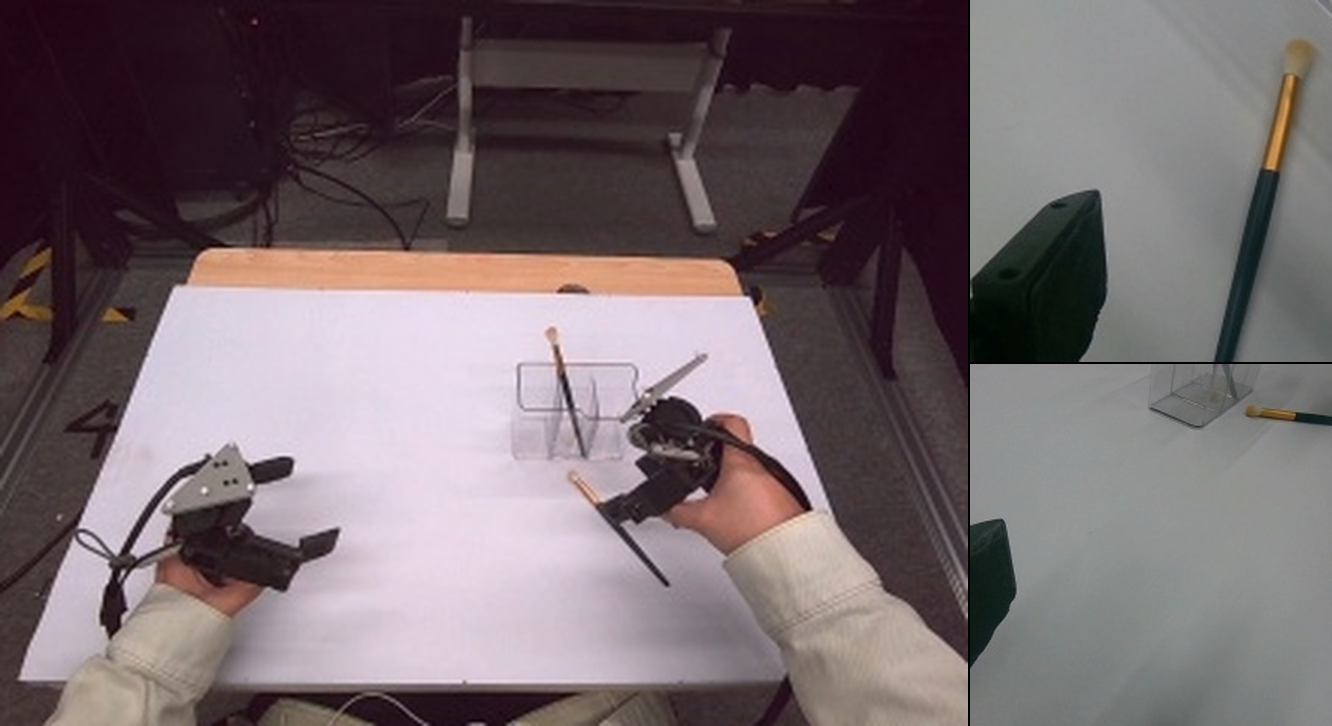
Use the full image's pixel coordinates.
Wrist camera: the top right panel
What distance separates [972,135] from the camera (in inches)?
7.69

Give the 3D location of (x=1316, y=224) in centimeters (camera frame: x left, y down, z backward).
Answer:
(-5.9, 1.6, -15.5)

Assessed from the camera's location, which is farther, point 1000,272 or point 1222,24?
point 1222,24

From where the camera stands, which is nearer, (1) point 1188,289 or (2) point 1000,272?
(2) point 1000,272

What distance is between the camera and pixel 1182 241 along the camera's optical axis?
0.168 meters

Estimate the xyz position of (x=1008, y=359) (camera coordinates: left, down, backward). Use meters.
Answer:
(0.020, 0.026, -0.069)

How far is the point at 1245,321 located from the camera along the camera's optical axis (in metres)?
0.159

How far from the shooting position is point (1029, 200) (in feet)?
0.611

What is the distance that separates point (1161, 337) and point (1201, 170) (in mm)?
63

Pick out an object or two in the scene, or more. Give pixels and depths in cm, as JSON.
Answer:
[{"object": "makeup brush", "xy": [1251, 241], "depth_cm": 15.6}]

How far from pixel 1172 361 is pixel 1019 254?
0.359 ft

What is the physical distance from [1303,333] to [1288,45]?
103mm

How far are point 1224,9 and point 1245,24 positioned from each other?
10 mm

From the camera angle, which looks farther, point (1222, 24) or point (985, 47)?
point (985, 47)

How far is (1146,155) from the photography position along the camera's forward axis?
6.89 inches

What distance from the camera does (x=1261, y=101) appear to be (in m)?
0.164

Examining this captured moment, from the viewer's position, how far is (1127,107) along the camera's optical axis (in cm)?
17.9

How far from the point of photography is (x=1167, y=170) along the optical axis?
6.78 inches
